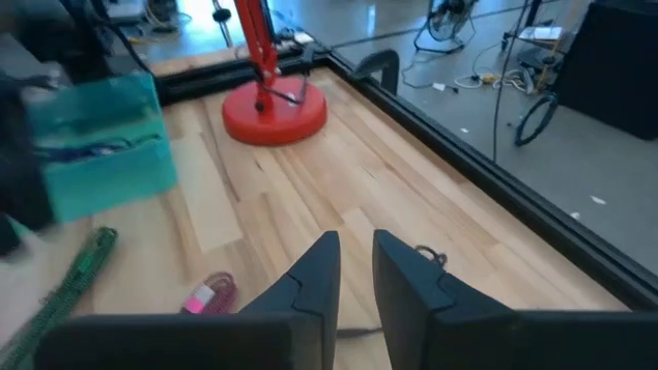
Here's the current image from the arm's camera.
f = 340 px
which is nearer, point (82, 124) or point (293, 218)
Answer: Point (293, 218) is closer to the camera.
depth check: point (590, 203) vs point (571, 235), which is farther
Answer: Point (590, 203) lies farther out.
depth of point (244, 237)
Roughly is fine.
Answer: Roughly 0.33 m from the viewpoint.
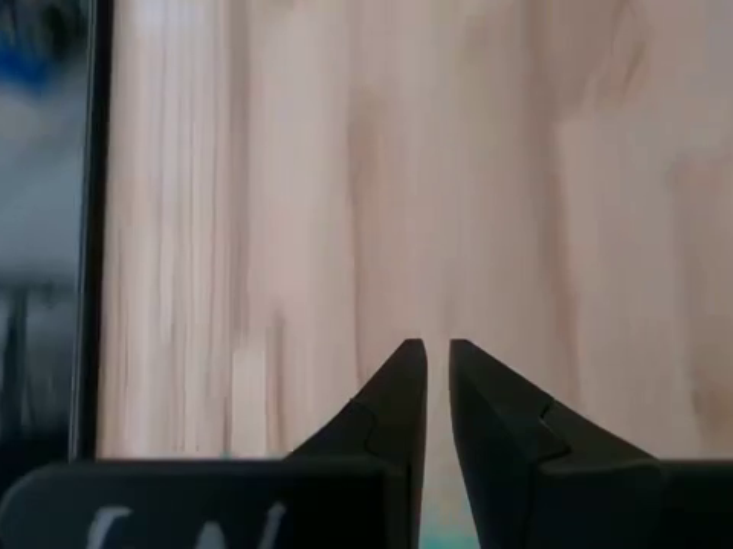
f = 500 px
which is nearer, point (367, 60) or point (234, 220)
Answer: Point (367, 60) is closer to the camera.
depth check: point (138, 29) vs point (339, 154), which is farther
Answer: Point (138, 29) lies farther out.
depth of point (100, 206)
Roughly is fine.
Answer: Roughly 0.59 m from the viewpoint.
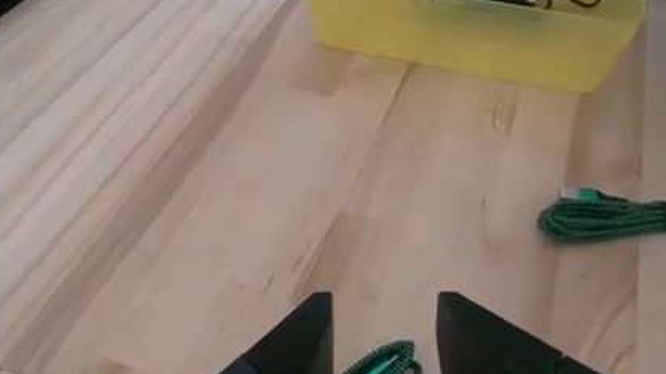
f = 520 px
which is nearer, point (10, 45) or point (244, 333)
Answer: Point (244, 333) is closer to the camera.
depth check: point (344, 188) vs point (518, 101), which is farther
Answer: Point (518, 101) lies farther out.
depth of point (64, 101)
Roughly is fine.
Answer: Roughly 0.43 m from the viewpoint.
